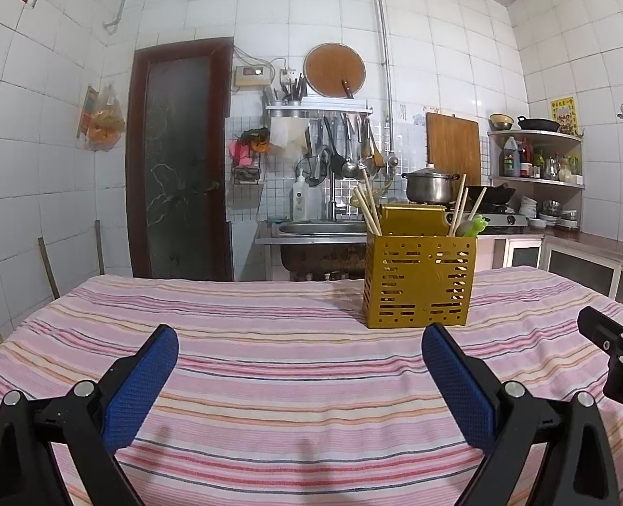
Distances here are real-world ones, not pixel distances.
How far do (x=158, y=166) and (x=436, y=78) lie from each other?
6.079 feet

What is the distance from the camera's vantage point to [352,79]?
153.1 cm

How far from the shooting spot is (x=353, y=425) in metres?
0.215

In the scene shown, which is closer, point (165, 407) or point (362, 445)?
point (362, 445)

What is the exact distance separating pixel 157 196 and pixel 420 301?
1.631m

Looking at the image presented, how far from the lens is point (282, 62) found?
4.840 ft

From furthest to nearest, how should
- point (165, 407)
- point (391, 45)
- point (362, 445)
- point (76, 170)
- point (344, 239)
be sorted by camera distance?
point (391, 45) → point (76, 170) → point (344, 239) → point (165, 407) → point (362, 445)

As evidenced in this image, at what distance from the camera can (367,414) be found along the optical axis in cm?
22.8

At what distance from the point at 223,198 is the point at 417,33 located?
1708 mm

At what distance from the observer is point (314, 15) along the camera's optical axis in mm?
1423

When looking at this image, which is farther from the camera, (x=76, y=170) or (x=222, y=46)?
(x=222, y=46)

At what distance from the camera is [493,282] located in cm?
52.8

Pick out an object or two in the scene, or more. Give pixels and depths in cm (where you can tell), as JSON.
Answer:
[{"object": "sink", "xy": [323, 229]}, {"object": "gold perforated utensil holder", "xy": [420, 282], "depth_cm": 38.1}, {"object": "striped tablecloth", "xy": [279, 371], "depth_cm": 29.2}, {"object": "green utensil", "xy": [474, 225], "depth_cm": 36.5}]

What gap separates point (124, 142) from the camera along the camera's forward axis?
4.745 feet

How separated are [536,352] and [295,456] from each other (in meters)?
0.311

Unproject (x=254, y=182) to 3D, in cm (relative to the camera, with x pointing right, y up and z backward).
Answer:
(-28.7, 35.3, -145.5)

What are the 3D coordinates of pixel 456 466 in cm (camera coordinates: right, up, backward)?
(10.7, -15.5, -15.6)

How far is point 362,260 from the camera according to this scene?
1249 mm
